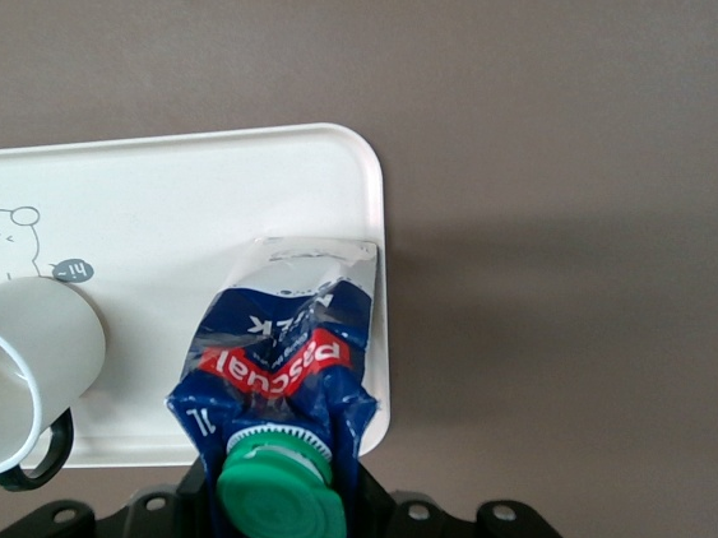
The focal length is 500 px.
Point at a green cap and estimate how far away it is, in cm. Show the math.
Position in the image: (276, 495)
Endpoints: (218, 497), (330, 484)
Size in pixels = sqrt((330 - 218)^2 + (497 - 484)^2) = 113 px
True size: about 2.9 cm
Depth = focal length * true size / size in pixels = 500 * 2.9 / 113 = 12.8 cm
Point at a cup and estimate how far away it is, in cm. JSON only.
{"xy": [9, 386], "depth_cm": 32.8}
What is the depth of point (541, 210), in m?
0.298
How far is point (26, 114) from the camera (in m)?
0.298
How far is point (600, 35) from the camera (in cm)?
27.1
